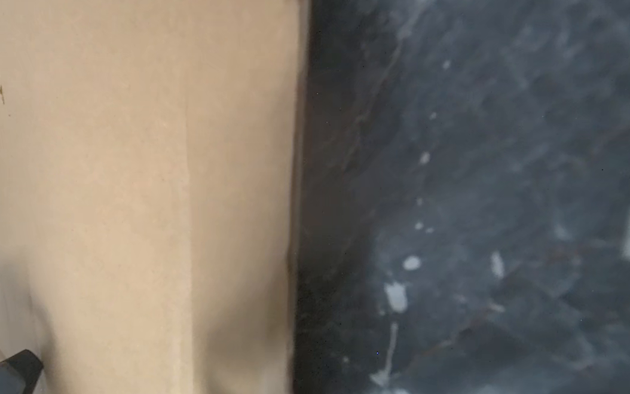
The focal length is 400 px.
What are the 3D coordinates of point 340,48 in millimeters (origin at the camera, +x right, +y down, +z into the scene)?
(4, -27, 84)

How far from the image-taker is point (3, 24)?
0.497 ft

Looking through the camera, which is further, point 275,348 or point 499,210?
point 275,348

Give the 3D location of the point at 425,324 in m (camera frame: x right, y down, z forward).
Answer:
(0.020, 0.023, 0.080)

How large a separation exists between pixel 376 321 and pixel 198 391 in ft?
0.22

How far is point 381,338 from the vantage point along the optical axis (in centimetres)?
8.6

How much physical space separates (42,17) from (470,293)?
148mm

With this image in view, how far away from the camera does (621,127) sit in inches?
2.46

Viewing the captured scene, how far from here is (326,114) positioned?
0.09m

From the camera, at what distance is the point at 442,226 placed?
0.252ft

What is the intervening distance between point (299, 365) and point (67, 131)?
0.348ft

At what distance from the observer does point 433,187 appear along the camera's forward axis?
0.252ft

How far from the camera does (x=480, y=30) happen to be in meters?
0.07

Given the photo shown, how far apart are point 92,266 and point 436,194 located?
0.12m

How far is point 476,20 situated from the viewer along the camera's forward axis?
0.07m

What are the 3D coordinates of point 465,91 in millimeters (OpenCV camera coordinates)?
(23, -15, 72)

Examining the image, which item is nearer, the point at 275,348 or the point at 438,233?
the point at 438,233

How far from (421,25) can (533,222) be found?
3.5cm

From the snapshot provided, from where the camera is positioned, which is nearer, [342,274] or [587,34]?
[587,34]

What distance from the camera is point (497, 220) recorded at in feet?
0.23
